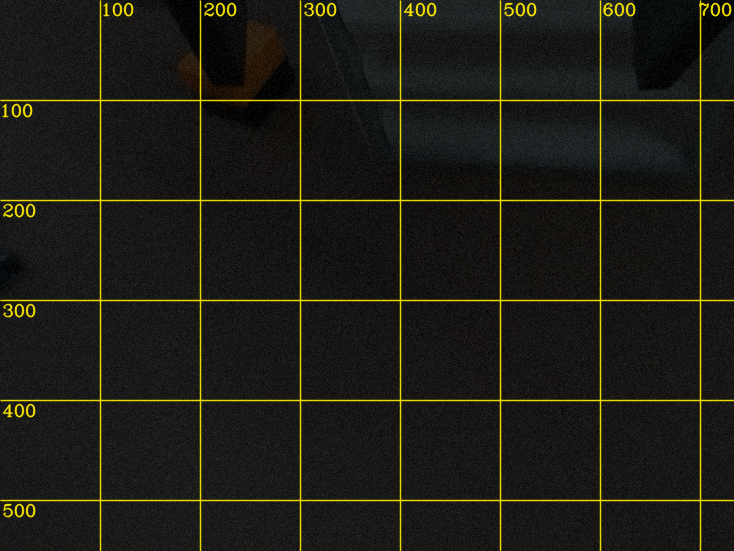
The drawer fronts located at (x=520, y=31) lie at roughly four hundred ninety-nine millimetres from the camera.
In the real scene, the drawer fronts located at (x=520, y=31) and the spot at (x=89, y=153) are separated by four hundred sixty-seven millimetres, point to point.
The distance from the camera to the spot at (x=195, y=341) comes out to five hundred seventy millimetres.
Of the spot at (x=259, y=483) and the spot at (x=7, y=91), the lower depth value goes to the spot at (x=259, y=483).
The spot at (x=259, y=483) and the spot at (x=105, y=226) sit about three hundred sixteen millimetres from each other.
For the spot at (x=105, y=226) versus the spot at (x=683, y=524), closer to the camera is the spot at (x=683, y=524).
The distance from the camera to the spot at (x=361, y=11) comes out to four hundred ninety-five millimetres.
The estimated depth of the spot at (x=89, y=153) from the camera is seven hundred nineteen millimetres.
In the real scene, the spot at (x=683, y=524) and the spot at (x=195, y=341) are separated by three hundred ninety-eight millimetres, point to point.
